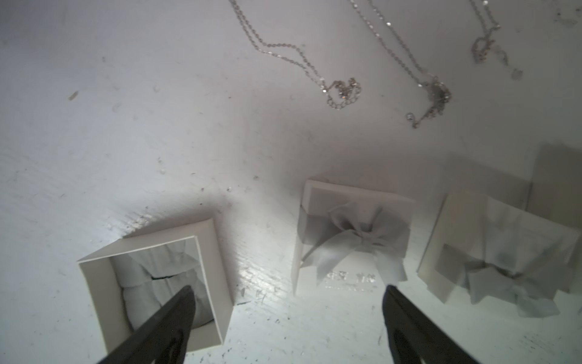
Before approaching the bow-topped lid at (352, 233), how far must I move horizontally and vertically to be lined up?
1. 40 millimetres to the left, 1 millimetre up
2. 40 millimetres to the right, 1 millimetre up
2. 40 millimetres to the right, 1 millimetre up
if the hand moves 20 millimetres straight ahead, does it still fall short of the bow-topped lid at (352, 233)
1. Yes
2. No
1. Yes
